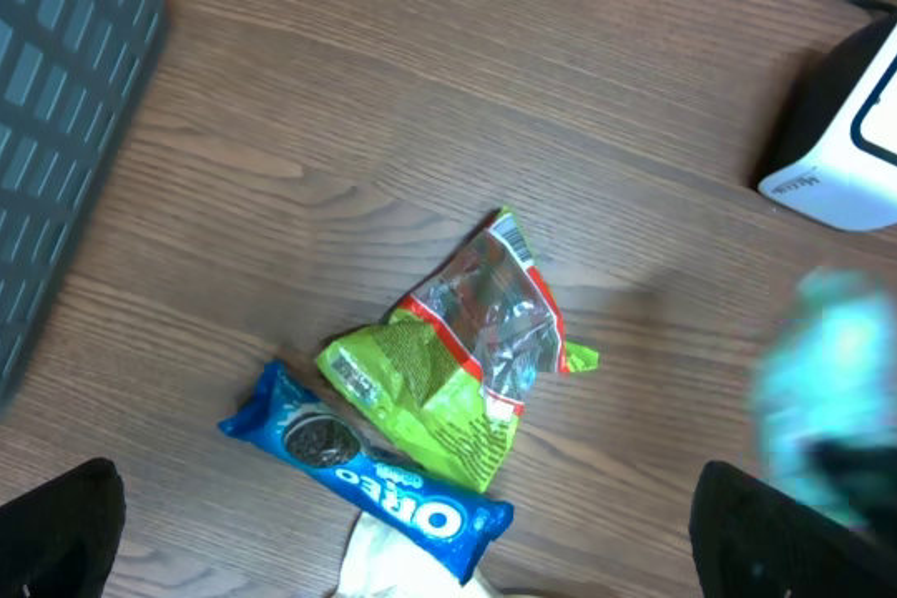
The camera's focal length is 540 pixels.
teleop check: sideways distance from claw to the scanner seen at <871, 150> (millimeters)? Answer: Maybe 293 millimeters right.
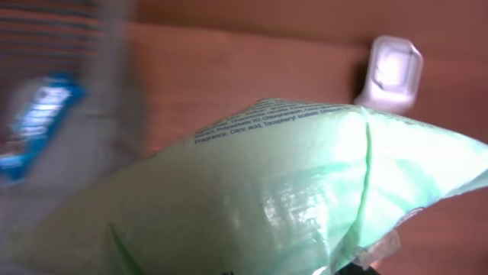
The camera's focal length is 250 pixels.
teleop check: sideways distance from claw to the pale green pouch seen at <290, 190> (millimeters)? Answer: Maybe 15 millimeters right.
